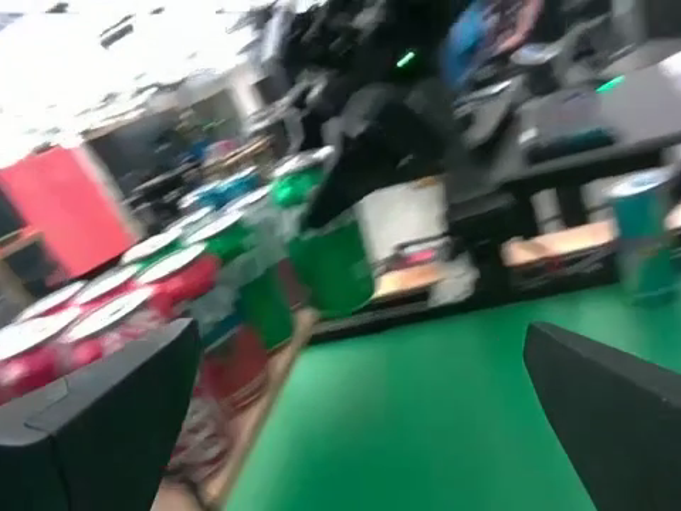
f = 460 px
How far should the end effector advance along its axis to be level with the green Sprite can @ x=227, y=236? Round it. 10in along the approach axis.
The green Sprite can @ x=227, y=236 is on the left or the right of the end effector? Left.
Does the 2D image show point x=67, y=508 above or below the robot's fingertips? In the 2D image, point x=67, y=508 is below the robot's fingertips.
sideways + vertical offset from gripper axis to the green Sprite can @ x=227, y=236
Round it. The gripper should go 3in to the left and 2in down.
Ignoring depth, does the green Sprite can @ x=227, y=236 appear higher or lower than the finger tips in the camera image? In the camera image, the green Sprite can @ x=227, y=236 appears higher than the finger tips.
